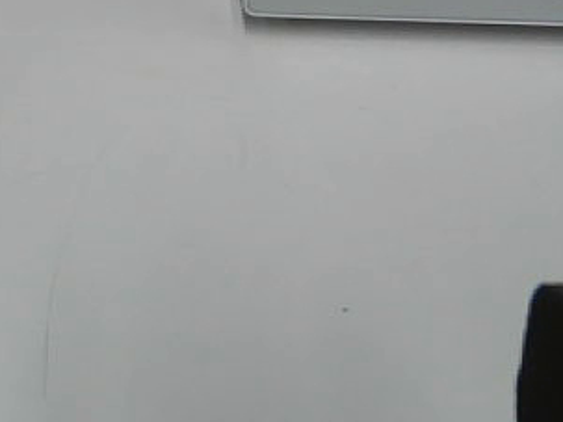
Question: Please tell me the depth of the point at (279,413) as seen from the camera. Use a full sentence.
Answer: From the viewpoint of this photo, the point at (279,413) is 39.5 centimeters away.

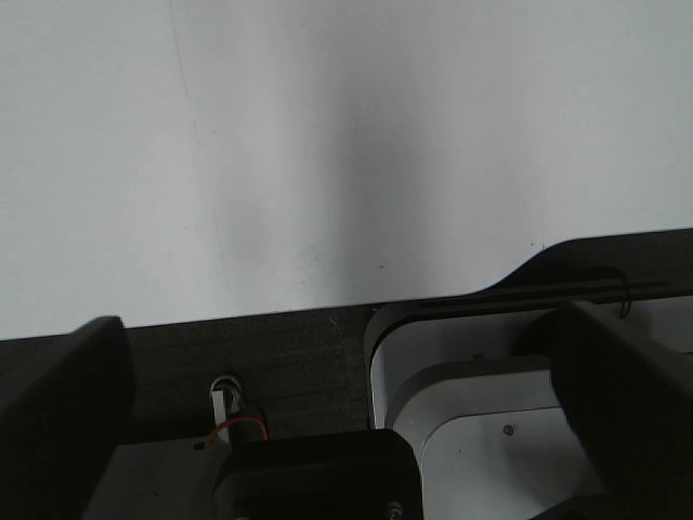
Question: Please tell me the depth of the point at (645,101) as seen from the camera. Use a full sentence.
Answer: From the viewpoint of this photo, the point at (645,101) is 27.7 centimeters away.

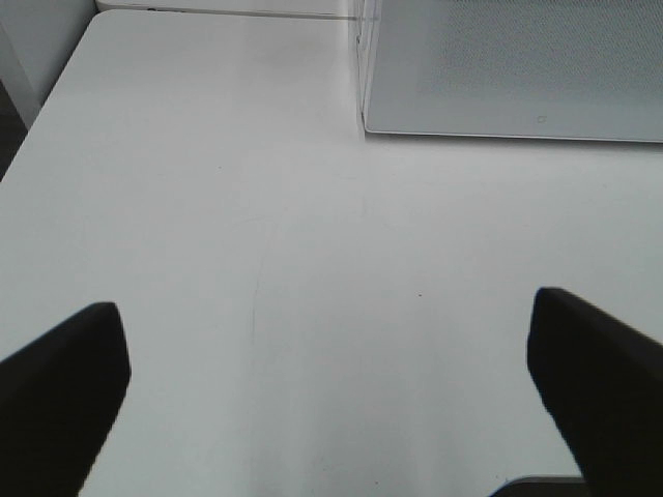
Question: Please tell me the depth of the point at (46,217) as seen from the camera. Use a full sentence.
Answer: From the viewpoint of this photo, the point at (46,217) is 45.6 centimeters away.

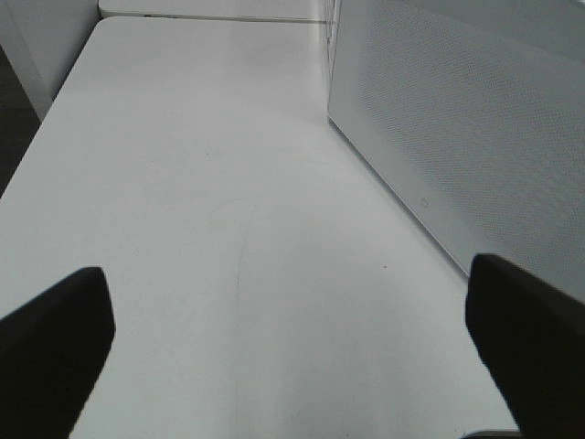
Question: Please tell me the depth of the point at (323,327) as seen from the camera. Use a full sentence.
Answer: From the viewpoint of this photo, the point at (323,327) is 38.0 centimeters away.

